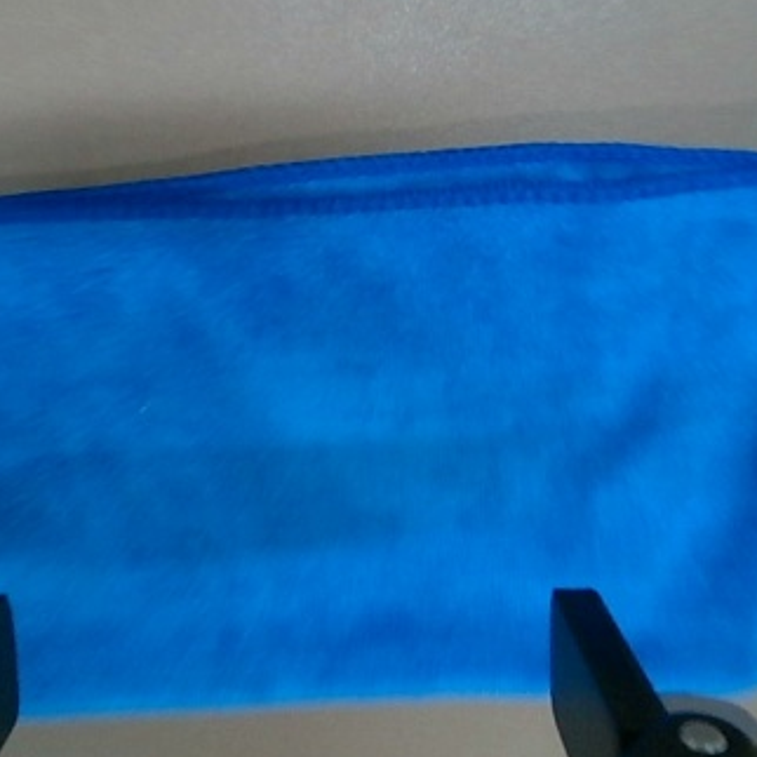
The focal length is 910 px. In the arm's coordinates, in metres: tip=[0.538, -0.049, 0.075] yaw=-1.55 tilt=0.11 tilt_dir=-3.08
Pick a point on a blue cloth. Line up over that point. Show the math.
Blue cloth: at (278, 433)
Going straight down, the gripper lands at: (298, 440)
Gap right in the picture ≈ -0.006 m
Gap up in the picture ≈ 0.002 m
Picture right, in the arm's axes = (cos(yaw), sin(yaw)) = (cos(-1.55), sin(-1.55)) = (0.021, -1.000)
Picture up, in the arm's axes = (-sin(yaw), cos(yaw)) = (1.000, 0.021)
Move = gap right * picture right + gap up * picture up = -0.006 * (0.021, -1.000) + 0.002 * (1.000, 0.021) = (0.002, 0.006) m
Goal = tip + move = (0.538, -0.049) + (0.002, 0.006) = (0.540, -0.043) m
Distance to move = sqrt(0.002^2 + 0.006^2) = 0.006 m
Already lined up (within 0.02 m)? 0.006 < 0.02, so yes
